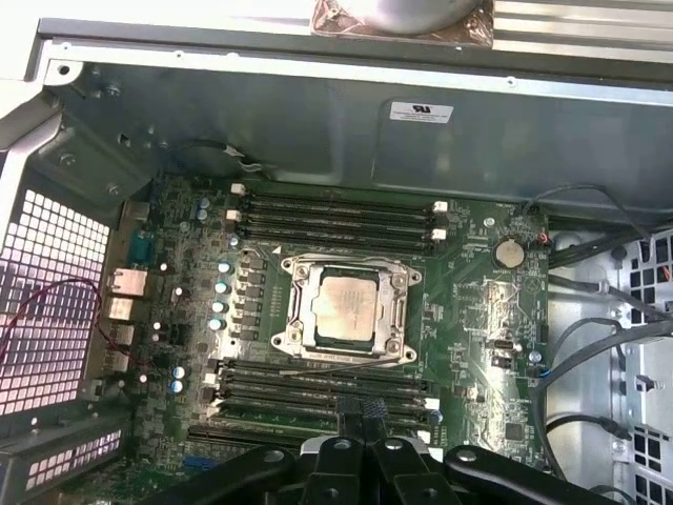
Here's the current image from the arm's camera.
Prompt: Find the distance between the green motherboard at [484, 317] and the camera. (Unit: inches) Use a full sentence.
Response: Looking through the camera, the green motherboard at [484, 317] is about 11.8 in away.

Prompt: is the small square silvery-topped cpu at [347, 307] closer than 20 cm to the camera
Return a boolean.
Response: False

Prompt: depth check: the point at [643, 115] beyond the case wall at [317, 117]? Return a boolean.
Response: False

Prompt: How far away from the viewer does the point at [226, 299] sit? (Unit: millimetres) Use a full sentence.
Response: The depth of the point at [226, 299] is 307 mm.

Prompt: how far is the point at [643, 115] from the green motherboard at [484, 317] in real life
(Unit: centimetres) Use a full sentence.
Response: The straight-line distance between the green motherboard at [484, 317] and the point at [643, 115] is 16.3 cm.

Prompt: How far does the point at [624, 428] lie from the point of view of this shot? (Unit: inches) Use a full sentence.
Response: The z-distance from the camera to the point at [624, 428] is 11.5 in.

